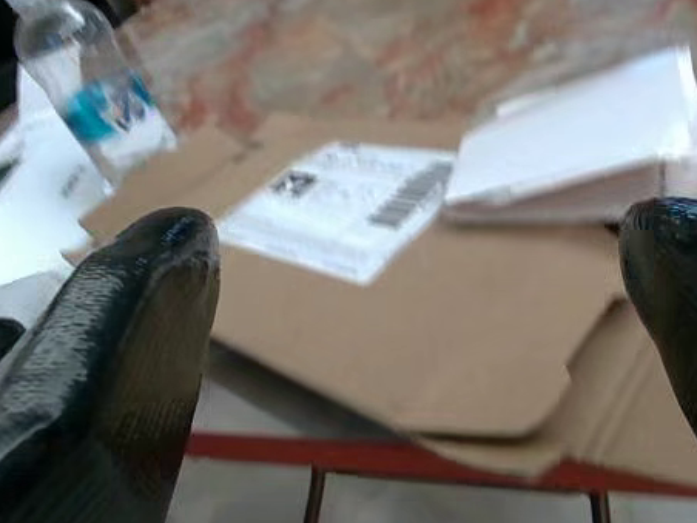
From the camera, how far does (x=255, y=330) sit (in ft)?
0.703

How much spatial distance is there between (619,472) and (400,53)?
0.337 metres

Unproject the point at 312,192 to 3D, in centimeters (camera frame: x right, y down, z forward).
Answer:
(-1.7, -3.2, 28.7)

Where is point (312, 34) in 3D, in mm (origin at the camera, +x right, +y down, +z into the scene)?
(-32, -193, 538)

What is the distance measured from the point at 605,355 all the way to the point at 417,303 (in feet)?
0.192

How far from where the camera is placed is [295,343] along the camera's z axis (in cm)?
20.3

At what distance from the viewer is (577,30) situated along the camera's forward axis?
35.9cm

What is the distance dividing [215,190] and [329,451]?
6.74 inches

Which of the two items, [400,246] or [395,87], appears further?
[395,87]

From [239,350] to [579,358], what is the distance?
0.108 metres

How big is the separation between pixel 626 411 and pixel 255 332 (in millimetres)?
118

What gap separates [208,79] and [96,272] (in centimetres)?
51.1

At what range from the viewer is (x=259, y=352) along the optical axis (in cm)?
20.4

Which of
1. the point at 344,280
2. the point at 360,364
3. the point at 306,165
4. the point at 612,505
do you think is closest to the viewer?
the point at 360,364

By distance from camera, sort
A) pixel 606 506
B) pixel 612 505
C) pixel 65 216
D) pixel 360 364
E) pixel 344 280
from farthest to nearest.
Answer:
pixel 612 505, pixel 606 506, pixel 65 216, pixel 344 280, pixel 360 364

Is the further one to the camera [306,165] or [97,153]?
[97,153]

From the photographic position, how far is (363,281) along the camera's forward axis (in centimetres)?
22.0

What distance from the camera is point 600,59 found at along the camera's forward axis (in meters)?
0.321

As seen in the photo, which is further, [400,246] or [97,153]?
[97,153]

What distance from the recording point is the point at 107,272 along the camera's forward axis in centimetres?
6.8

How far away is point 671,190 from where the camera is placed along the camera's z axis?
19.2 cm

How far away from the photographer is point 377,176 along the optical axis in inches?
11.04

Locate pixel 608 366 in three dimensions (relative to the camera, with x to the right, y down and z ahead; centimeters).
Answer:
(7.1, 2.9, 17.0)
